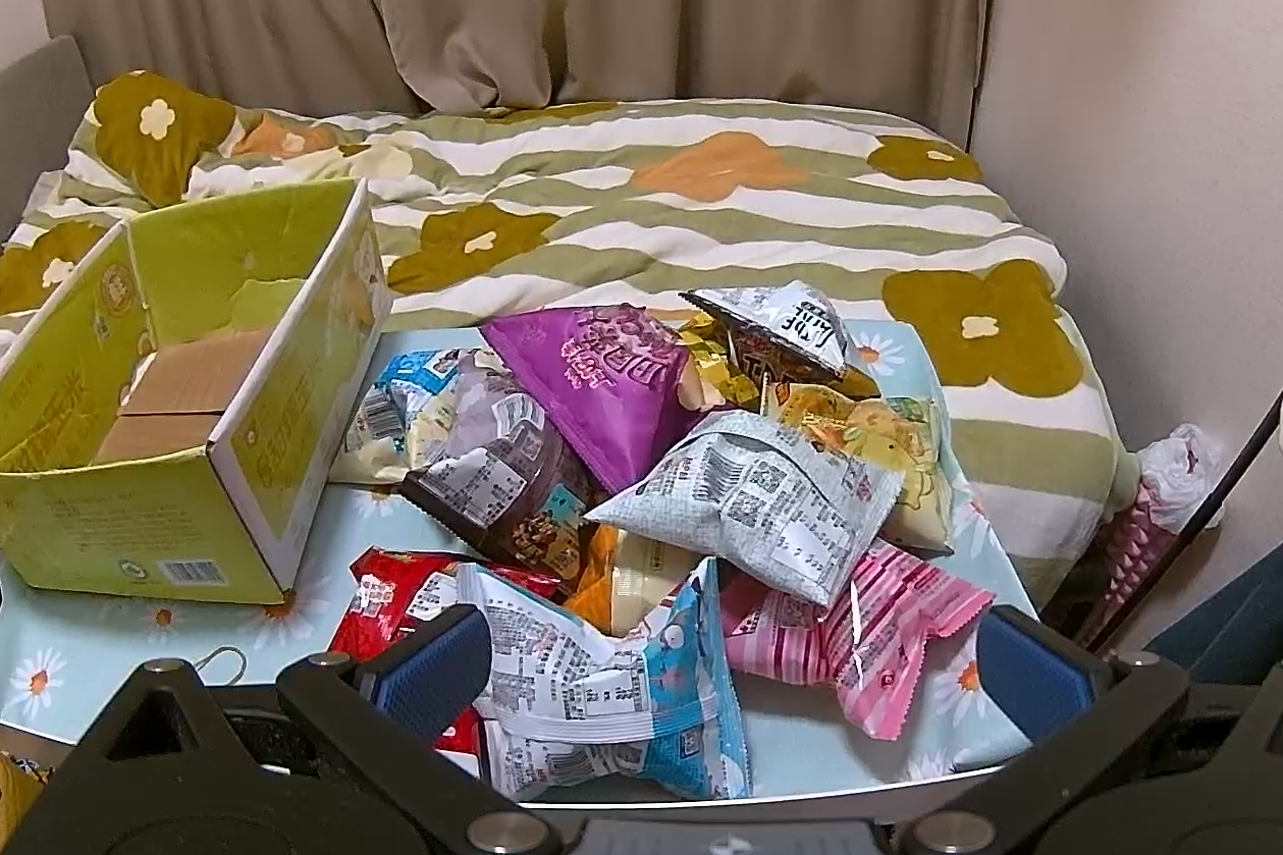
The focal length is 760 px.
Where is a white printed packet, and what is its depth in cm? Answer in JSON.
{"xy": [747, 492], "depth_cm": 33.2}
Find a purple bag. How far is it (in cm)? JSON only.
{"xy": [605, 368], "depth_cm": 41.0}
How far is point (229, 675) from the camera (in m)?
0.347
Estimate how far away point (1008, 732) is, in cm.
31.2
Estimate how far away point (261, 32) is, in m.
1.284
